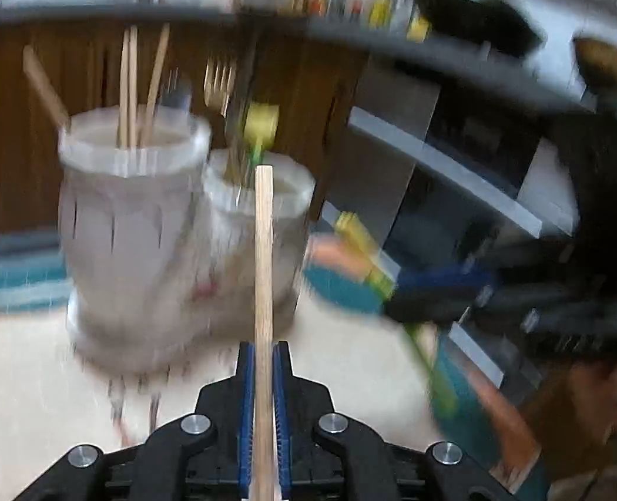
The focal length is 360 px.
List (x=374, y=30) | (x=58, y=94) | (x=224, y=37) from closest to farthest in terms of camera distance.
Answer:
(x=374, y=30)
(x=58, y=94)
(x=224, y=37)

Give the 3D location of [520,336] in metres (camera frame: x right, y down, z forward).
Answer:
(0.087, 0.033, 0.126)

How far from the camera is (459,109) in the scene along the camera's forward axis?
520 mm

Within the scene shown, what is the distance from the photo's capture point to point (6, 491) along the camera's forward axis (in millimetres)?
113

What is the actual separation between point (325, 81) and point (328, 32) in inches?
4.64

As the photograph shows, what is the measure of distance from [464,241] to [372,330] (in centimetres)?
31.3

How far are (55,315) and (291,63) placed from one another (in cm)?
82.8

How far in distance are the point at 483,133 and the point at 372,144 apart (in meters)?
0.242

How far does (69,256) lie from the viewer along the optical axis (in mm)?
169

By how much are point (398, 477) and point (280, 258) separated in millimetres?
183

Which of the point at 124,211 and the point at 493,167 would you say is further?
the point at 493,167

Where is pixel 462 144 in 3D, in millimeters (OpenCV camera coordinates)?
(250, -170, 528)

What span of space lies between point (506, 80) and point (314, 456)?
1.728 feet

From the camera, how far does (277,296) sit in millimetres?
263

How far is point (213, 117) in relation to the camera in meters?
1.050

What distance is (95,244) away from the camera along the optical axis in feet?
0.520

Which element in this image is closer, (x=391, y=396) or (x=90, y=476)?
(x=90, y=476)

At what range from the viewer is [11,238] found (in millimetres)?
851

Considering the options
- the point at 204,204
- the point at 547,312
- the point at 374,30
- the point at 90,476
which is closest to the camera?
the point at 90,476

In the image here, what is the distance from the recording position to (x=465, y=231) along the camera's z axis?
55.0 centimetres

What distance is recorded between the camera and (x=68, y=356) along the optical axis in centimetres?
20.6

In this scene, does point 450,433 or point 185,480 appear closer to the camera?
point 185,480

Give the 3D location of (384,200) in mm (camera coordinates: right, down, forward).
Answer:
(147, -96, 682)
